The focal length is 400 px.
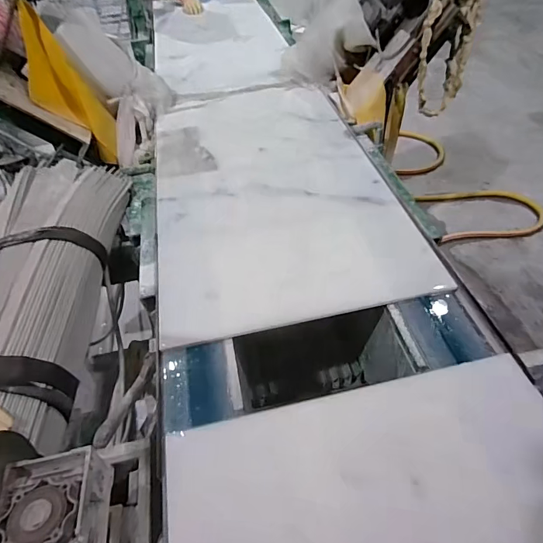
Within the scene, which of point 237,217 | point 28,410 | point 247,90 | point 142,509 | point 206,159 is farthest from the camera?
point 247,90

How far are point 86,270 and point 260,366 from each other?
51.1cm

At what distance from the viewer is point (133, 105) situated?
4.745ft

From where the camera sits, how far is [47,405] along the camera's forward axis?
0.844 m

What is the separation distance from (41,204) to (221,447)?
90.8 cm

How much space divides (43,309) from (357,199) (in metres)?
0.789

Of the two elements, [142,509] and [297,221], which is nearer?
[142,509]

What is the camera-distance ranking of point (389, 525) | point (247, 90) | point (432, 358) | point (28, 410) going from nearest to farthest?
point (389, 525)
point (432, 358)
point (28, 410)
point (247, 90)

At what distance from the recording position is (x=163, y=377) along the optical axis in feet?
2.362

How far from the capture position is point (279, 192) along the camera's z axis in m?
1.097

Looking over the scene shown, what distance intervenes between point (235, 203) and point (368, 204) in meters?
0.337

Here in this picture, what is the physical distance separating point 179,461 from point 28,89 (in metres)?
1.237

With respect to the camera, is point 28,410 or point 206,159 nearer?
point 28,410

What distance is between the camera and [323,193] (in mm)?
1073

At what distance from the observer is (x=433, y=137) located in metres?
2.640

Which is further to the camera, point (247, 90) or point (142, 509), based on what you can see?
point (247, 90)

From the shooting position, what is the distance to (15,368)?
84.9cm

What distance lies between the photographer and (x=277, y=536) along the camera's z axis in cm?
51.0

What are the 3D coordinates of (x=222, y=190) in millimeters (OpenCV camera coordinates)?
(-125, -210, 1122)

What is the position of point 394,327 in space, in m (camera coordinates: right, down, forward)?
(0.246, 0.113, 0.783)

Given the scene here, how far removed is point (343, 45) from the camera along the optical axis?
1474mm

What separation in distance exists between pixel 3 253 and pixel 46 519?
750 mm

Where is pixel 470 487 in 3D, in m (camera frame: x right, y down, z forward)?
(0.290, 0.315, 0.546)
